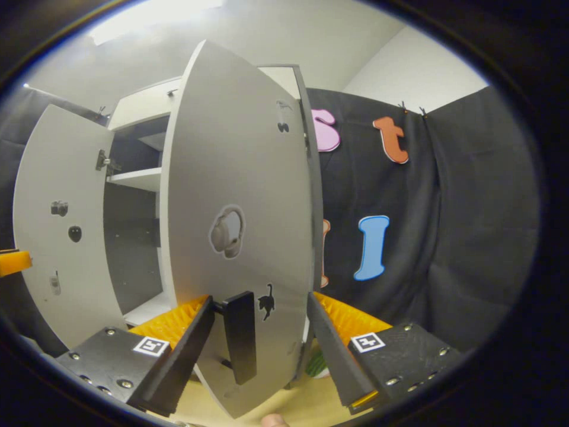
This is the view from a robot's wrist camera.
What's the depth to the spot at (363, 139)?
Around 0.717 m.

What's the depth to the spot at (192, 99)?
Around 0.129 m.

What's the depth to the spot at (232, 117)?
Around 0.176 m.

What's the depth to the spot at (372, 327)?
Around 0.085 m.

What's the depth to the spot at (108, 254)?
Around 0.303 m.

